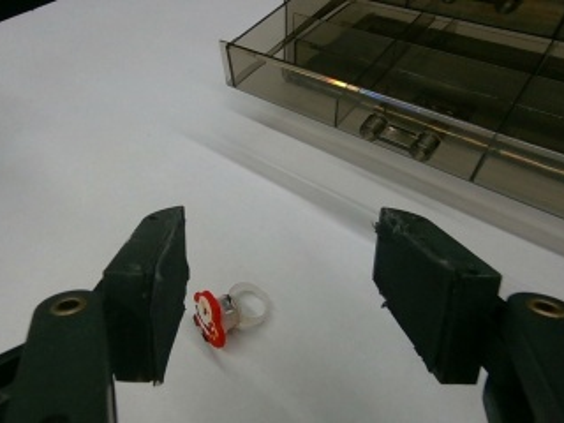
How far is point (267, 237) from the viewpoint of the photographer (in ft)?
0.675

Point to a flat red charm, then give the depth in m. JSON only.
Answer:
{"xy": [228, 316], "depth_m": 0.162}

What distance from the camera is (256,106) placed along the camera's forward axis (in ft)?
0.925

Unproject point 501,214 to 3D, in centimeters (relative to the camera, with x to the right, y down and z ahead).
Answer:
(11.7, 0.1, 21.5)

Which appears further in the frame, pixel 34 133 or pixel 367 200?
pixel 34 133

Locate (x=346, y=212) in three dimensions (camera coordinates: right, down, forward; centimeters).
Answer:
(3.5, 0.0, 21.6)

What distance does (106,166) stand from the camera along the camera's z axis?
0.795ft

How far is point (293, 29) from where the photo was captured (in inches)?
10.30

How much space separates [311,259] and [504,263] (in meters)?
0.094

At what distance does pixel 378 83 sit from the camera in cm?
24.9

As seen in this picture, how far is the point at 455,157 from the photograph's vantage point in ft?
0.583

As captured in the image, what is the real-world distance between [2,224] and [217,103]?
165 mm

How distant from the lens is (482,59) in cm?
21.3

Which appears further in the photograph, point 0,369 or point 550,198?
point 550,198

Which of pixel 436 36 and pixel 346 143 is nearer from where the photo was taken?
pixel 436 36

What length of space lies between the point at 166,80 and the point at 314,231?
7.55 inches

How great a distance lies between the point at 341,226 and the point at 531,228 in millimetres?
97

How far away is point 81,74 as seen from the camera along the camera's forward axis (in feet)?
1.037
